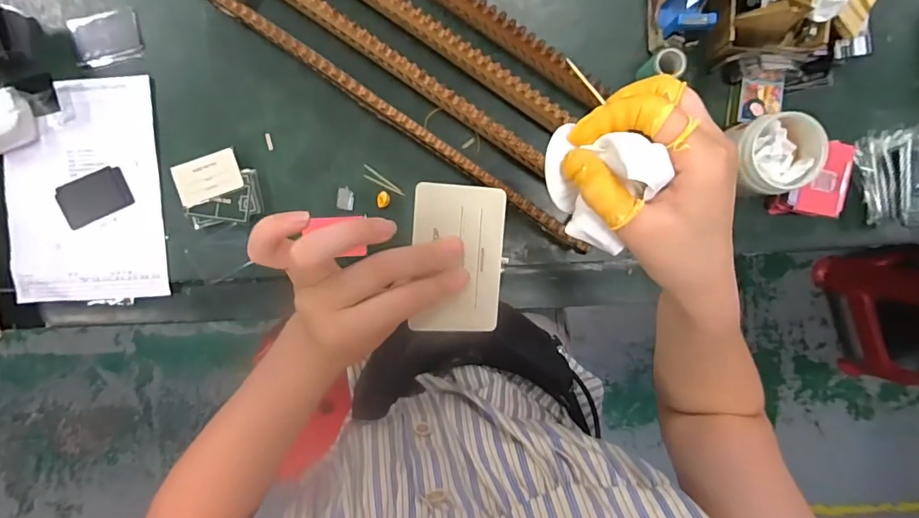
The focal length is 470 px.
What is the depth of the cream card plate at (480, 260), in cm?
27.4
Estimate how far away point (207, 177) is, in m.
0.624
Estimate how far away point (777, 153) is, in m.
0.553
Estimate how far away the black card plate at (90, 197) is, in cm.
66.2
